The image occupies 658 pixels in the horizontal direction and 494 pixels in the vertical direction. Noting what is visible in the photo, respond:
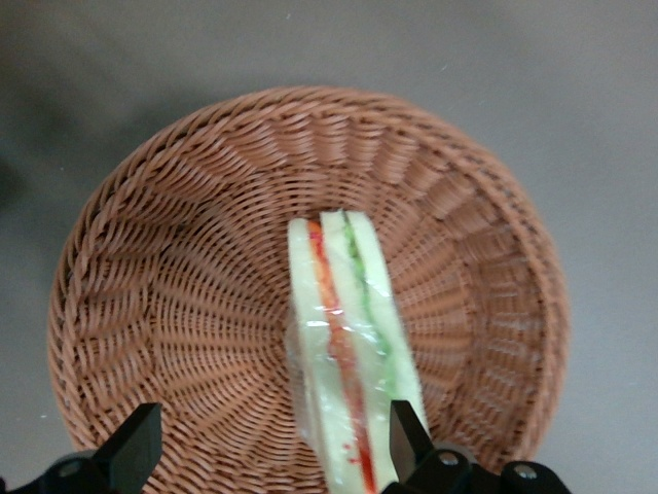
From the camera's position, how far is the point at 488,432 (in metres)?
0.25

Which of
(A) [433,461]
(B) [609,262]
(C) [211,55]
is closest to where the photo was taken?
(A) [433,461]

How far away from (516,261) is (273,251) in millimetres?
145

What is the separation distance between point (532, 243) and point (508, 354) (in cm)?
7.5

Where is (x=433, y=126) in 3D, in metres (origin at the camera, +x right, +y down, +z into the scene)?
(0.053, -0.066, 0.207)

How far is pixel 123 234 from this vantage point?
0.727ft

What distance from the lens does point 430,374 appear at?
10.75 inches

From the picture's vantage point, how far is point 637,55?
26.4 centimetres

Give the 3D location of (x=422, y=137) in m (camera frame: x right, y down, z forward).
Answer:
(0.047, -0.060, 0.208)

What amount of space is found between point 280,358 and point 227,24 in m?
0.21

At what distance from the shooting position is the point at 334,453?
0.556 ft

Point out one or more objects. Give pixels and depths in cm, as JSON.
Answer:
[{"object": "basket", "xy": [185, 258], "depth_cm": 25.4}, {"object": "sandwich", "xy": [343, 340], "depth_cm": 18.7}]

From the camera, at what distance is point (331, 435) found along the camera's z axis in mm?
171

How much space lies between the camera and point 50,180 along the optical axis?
0.836 ft

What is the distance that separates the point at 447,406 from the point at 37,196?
1.006 ft

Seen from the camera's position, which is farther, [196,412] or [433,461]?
[196,412]

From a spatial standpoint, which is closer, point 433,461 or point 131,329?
point 433,461

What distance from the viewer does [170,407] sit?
0.27m
